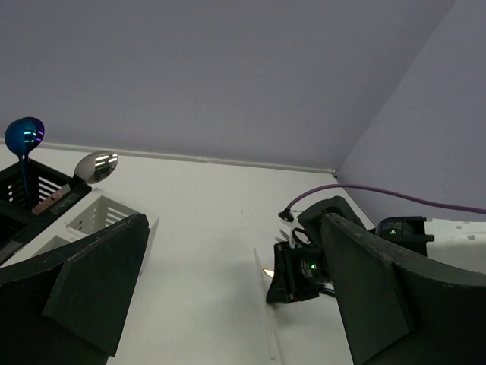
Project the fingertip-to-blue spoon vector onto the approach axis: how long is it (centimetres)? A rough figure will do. Around 24 centimetres.
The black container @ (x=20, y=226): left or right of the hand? Left.
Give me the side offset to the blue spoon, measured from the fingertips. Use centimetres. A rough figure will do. Left by 30 centimetres.
